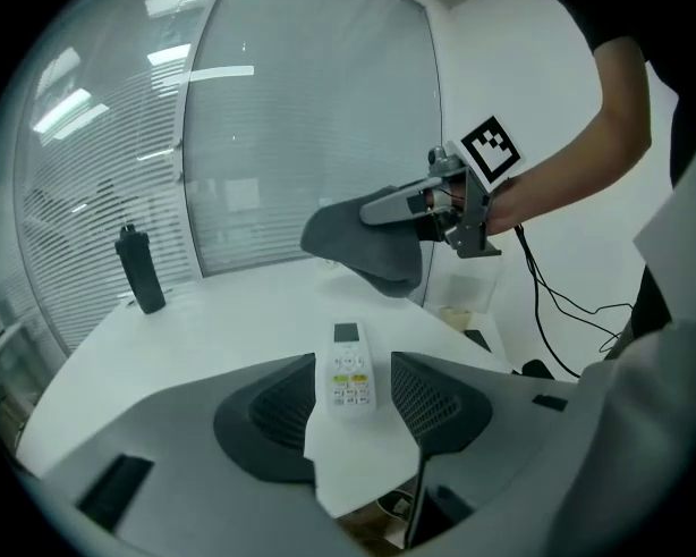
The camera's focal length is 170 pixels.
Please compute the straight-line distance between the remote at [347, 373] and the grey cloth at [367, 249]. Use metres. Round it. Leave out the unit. 0.15
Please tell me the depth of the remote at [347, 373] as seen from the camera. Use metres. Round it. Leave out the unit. 0.16
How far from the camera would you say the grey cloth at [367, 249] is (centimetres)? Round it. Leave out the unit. 21
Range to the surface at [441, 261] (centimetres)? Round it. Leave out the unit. 84
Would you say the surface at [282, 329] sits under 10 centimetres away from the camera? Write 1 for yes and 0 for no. 0
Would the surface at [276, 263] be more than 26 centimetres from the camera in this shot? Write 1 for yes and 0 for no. 1
